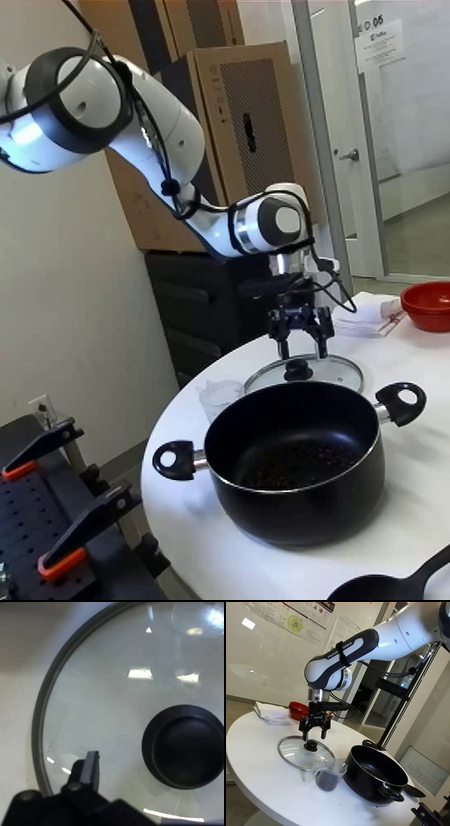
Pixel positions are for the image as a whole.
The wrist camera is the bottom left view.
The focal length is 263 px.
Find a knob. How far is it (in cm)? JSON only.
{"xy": [190, 750], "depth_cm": 17.6}
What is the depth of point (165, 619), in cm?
21.8
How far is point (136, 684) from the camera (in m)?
0.226
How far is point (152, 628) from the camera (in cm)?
22.0
